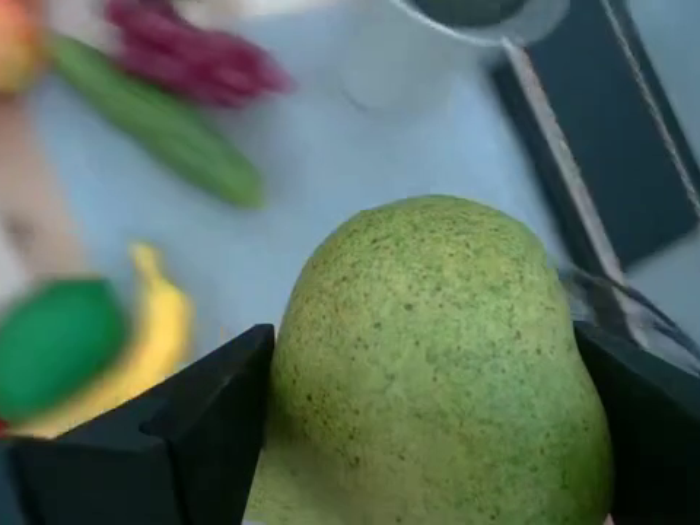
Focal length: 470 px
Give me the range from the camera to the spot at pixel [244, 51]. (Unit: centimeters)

33.0 centimeters

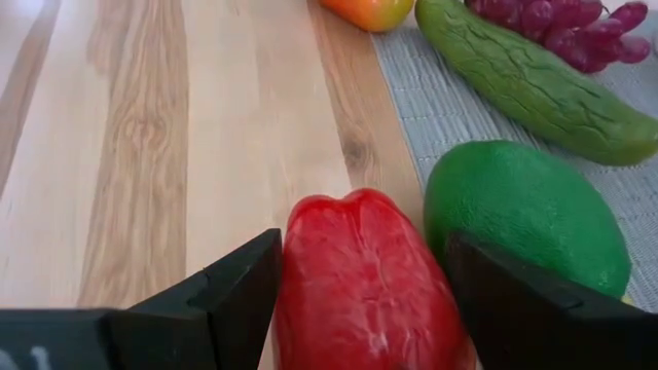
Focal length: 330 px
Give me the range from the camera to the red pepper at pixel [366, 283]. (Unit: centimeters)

9.6 centimeters

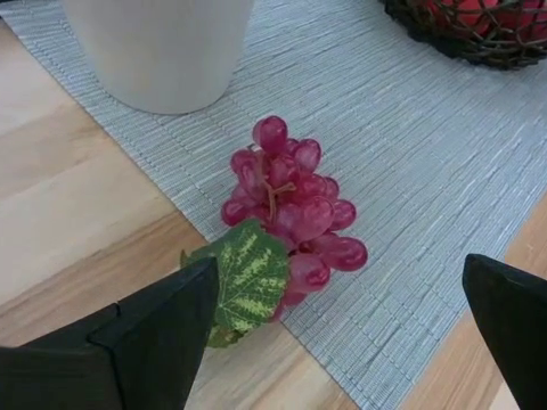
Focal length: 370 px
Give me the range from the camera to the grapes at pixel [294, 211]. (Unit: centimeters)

17.6 centimeters

